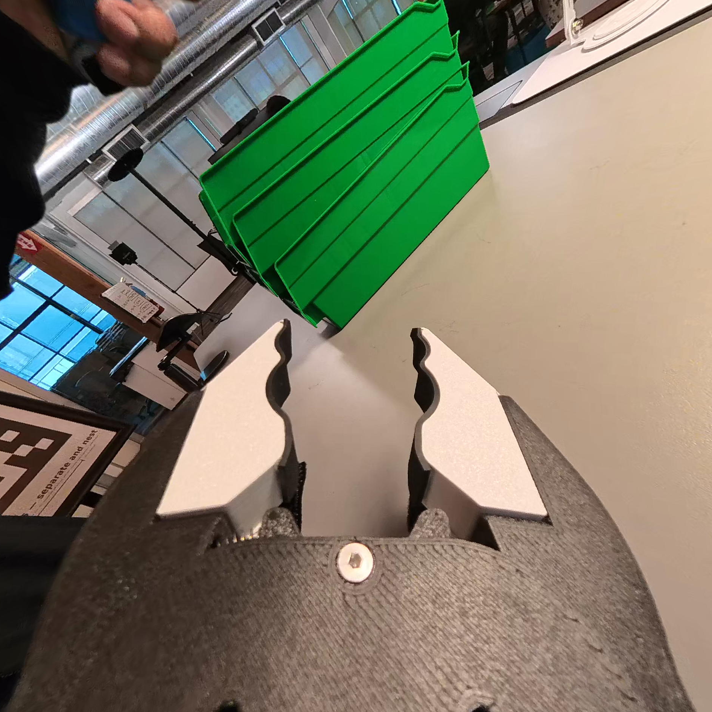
How far into the scene is the surface at (516, 528), counting from the camera? Answer: 60 millimetres
The surface at (165, 4) and the surface at (300, 507): which of them is farther from the lens? Answer: the surface at (165, 4)
Is the surface at (593, 84) more remote from the camera than the surface at (670, 510)? Reply YES or NO. Answer: YES
For the surface at (205, 54) and the surface at (524, 45), whose distance to the camera is larger? Answer: the surface at (205, 54)
Calculate the distance from the surface at (670, 510) to the surface at (516, 528). Answer: 89 millimetres
Please give distance of the surface at (165, 4) from the surface at (300, 507). Answer: 5458 millimetres
Estimate how far the surface at (205, 54) lies from the surface at (593, 84) in the physical scene. Answer: 6375 millimetres
